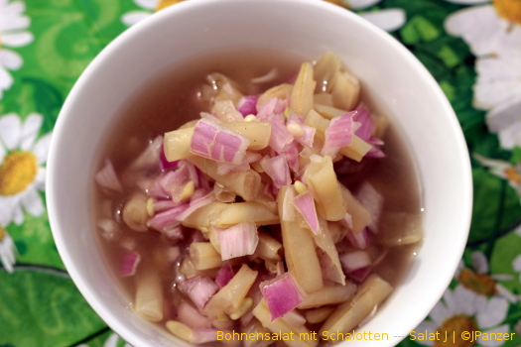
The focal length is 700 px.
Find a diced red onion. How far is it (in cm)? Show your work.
Pixel: (218, 143)
Edge pixels: (193, 135), (245, 152)
Apparent size = sqrt((245 - 193)^2 + (152 - 135)^2) = 55 px
Actual size ≈ 1.5 cm
Distance from the camera = focal length * actual size / apparent size = 700 * 1.5 / 55 = 19.1 cm
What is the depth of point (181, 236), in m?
0.209
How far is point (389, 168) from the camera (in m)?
0.224
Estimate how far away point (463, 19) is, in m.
0.259
